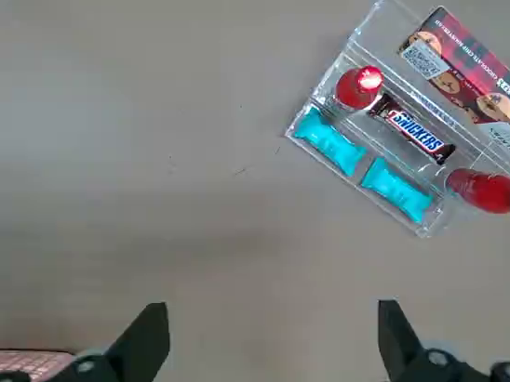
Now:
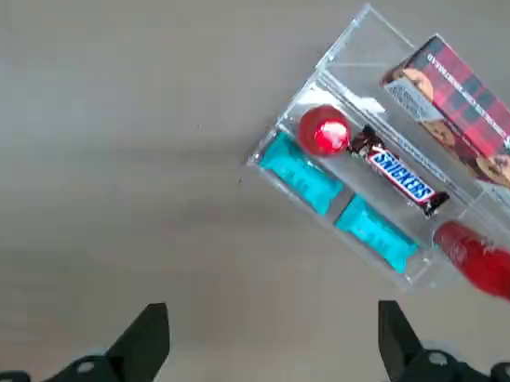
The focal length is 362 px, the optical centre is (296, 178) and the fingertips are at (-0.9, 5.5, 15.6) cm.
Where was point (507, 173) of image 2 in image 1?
[500, 106]
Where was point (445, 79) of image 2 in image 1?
[449, 37]
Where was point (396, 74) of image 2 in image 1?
[412, 38]
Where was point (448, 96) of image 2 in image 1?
[452, 50]
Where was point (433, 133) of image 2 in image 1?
[441, 87]
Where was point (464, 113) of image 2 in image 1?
[466, 62]
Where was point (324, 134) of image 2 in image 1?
[363, 80]
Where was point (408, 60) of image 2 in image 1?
[420, 26]
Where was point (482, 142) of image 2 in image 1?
[480, 83]
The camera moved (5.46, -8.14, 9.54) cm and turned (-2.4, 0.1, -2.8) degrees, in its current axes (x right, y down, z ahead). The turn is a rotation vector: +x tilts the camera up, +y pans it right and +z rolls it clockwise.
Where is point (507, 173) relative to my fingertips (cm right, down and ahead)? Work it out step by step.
Match in image 1: (500, 106)
Lens distortion: small
Without the rotation = (500, 106) rotated by (2.4, -0.1, 2.8) degrees = (505, 100)
Shift in y = 100 - 173 = -73 px
Pixels from centre = 100 - 178 = -78 px
Depth = (focal length * move down - pixels from centre * move ahead) / shift = (362 * (-8.14) - (-78) * 9.54) / (-73) = (-2946.68 - (-744.12)) / (-73) = -2202.56 / (-73) = 30.2 cm
Right of the camera ≈ 17.8 cm
Down from the camera ≈ -0.4 cm
Offset = (right, down, depth) - fingertips = (17.8, -0.4, 30.2) - (-0.9, 5.5, 15.6) = (18.7, -5.9, 14.6) cm
Between the fingers? no
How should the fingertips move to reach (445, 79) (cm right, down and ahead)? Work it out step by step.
Match in image 1: (449, 37)
Lens distortion: small
Without the rotation = (449, 37) rotated by (2.4, -0.1, 2.8) degrees = (458, 27)
Shift in y = 27 - 79 = -52 px
Pixels from centre = 27 - 178 = -151 px
Depth = (focal length * move down - pixels from centre * move ahead) / shift = (362 * (-8.14) - (-151) * 9.54) / (-52) = (-2946.68 - (-1440.54)) / (-52) = -1506.14 / (-52) = 29.0 cm
Right of the camera ≈ 12.1 cm
Down from the camera ≈ -8.0 cm
Offset = (right, down, depth) - fingertips = (12.1, -8.0, 29.0) - (-0.9, 5.5, 15.6) = (13.0, -13.5, 13.4) cm
Between the fingers? no
